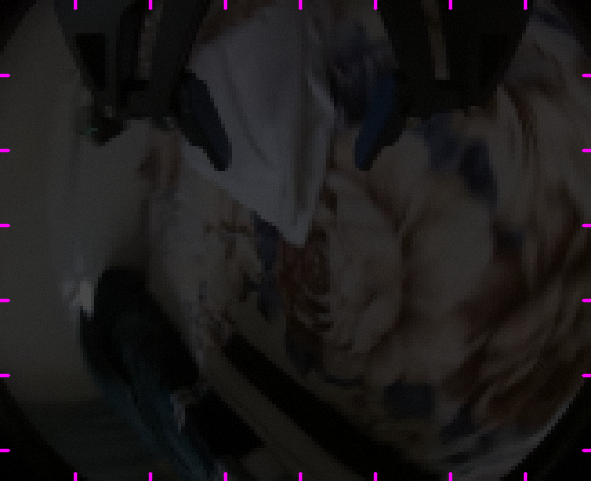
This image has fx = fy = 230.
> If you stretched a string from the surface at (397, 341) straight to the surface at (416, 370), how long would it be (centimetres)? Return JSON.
{"result_cm": 2.7}
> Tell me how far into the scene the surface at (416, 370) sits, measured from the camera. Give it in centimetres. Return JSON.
{"result_cm": 10.8}
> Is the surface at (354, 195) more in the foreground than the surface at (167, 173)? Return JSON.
{"result": true}
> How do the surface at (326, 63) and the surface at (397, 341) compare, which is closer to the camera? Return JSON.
{"result": "surface at (397, 341)"}
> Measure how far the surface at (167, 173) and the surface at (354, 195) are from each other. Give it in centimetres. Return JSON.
{"result_cm": 44.8}
